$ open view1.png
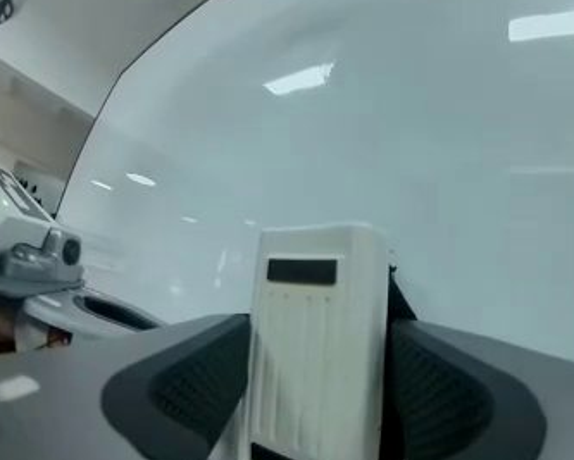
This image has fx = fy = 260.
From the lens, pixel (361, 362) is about 9.7 cm away.
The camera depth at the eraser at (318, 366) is 10.3 cm.
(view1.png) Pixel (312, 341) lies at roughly 10.6 cm from the camera.
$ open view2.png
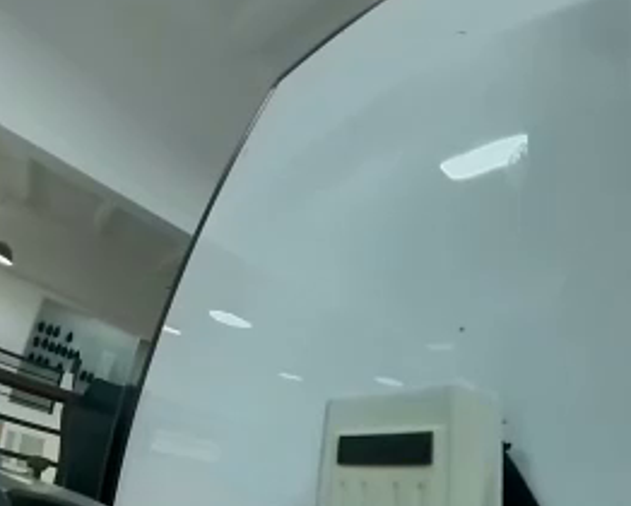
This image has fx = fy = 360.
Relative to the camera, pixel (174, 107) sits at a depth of 262.0 cm.
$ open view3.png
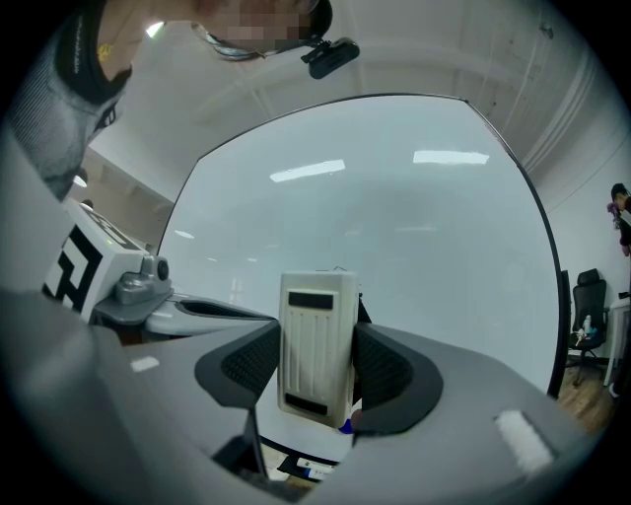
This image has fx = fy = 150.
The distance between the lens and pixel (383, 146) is 28.5 cm.
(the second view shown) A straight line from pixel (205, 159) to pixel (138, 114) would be 57.8 cm long.
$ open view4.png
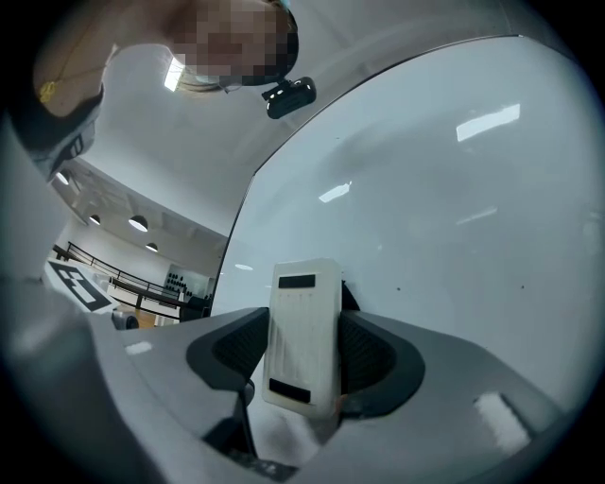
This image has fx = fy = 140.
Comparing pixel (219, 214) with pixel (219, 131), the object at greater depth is pixel (219, 214).
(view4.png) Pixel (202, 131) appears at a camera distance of 161.6 cm.
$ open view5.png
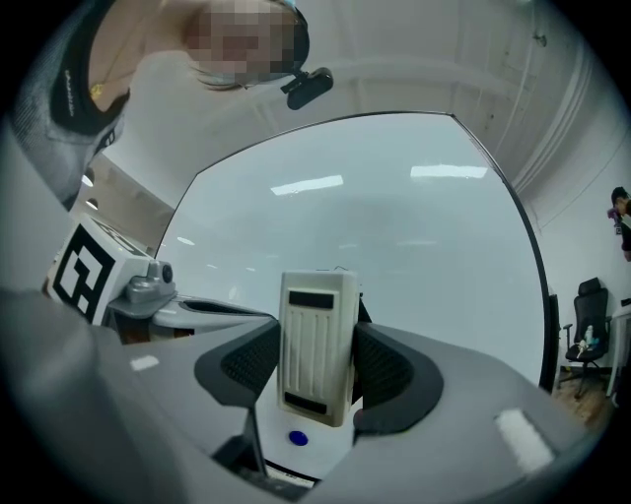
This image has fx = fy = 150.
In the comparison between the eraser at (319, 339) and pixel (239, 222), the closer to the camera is the eraser at (319, 339).
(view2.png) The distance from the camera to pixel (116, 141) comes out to 247.7 cm.
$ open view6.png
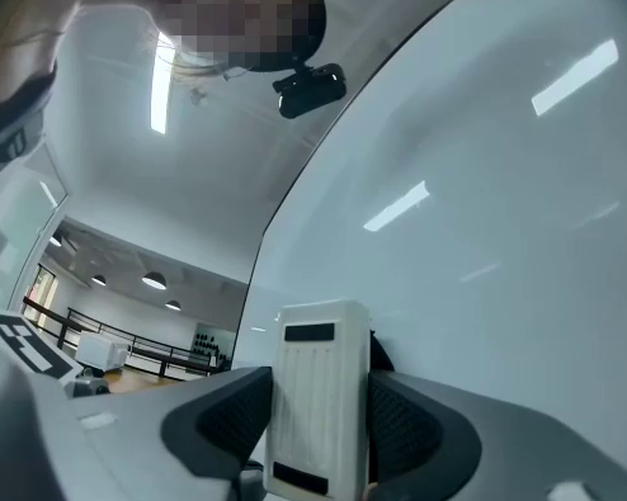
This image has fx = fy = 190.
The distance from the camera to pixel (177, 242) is 250.8 cm.
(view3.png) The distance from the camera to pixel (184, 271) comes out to 37.7 cm.
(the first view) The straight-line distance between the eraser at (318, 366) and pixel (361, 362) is 1.8 cm.
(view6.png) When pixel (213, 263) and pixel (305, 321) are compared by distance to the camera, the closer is pixel (305, 321).
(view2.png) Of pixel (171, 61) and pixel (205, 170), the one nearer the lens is pixel (171, 61).
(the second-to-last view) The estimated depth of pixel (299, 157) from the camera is 39.7 cm.
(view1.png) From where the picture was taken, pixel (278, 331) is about 11.2 cm away.
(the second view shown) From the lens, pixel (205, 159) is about 284.4 cm away.
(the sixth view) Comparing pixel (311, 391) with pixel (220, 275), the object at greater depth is pixel (220, 275).
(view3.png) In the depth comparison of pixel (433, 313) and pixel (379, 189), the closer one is pixel (433, 313).
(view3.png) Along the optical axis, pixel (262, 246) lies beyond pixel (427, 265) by 9.9 cm.
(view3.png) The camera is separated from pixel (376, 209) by 25.6 cm.
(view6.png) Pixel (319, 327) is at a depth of 9.2 cm.
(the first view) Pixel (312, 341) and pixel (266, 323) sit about 2.2 cm from each other.
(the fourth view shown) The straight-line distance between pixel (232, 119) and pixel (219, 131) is 29.1 cm.
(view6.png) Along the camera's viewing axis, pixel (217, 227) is 286.2 cm out.
